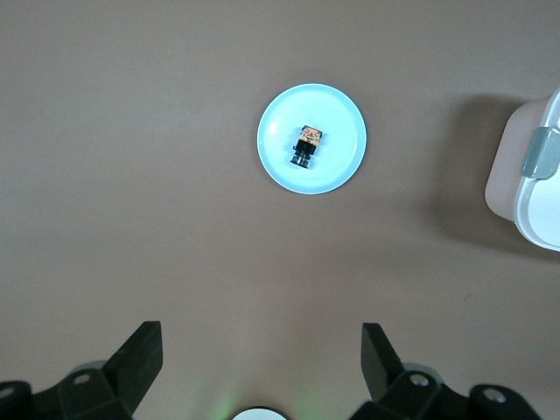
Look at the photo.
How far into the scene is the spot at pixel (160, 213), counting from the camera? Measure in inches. 25.2in
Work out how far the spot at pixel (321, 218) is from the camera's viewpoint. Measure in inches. 24.5in
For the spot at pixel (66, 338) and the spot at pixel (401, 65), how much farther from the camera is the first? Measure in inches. 5.3in
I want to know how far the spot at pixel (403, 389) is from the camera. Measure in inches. 4.0in
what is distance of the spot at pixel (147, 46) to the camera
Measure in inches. 23.1in
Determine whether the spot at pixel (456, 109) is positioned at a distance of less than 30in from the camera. Yep
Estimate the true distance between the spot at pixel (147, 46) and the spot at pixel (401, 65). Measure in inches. 17.2in
